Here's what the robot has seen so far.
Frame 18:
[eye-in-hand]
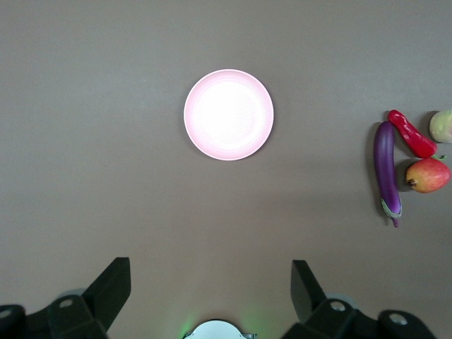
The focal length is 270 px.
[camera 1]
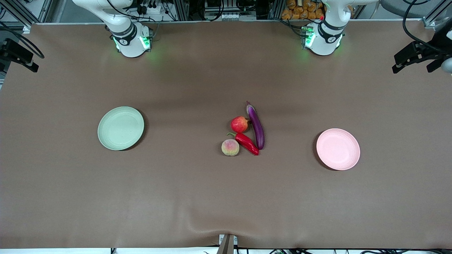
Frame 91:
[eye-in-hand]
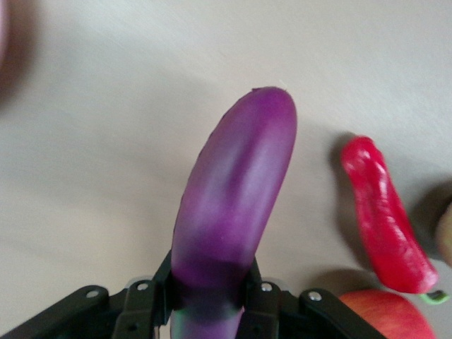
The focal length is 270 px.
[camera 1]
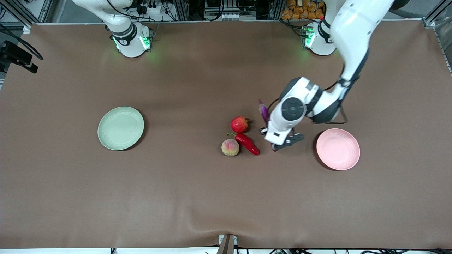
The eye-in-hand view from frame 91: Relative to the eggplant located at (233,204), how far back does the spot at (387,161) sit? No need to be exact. Approximately 111mm
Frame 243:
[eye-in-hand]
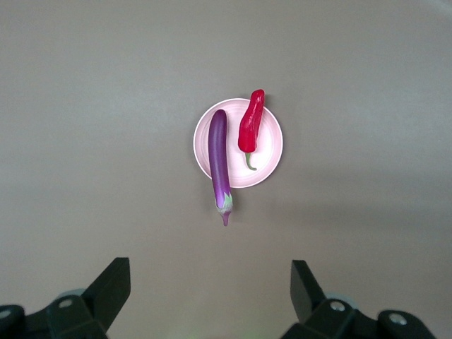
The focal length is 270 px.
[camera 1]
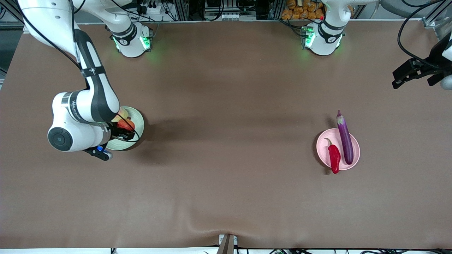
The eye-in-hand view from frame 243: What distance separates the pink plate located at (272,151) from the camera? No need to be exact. Approximately 618mm
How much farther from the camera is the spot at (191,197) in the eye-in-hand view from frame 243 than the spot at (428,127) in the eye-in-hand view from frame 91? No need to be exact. 452mm
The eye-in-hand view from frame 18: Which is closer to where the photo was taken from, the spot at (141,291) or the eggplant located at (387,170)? The eggplant located at (387,170)
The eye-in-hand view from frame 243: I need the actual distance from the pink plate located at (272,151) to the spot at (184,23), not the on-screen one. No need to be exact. Approximately 347mm
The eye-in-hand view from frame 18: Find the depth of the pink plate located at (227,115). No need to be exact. Approximately 623mm
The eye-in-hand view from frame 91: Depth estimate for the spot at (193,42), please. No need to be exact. Approximately 203mm
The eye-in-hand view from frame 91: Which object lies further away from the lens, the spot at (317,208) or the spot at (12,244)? The spot at (12,244)
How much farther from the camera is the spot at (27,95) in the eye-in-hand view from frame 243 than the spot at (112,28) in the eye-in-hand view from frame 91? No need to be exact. 445mm
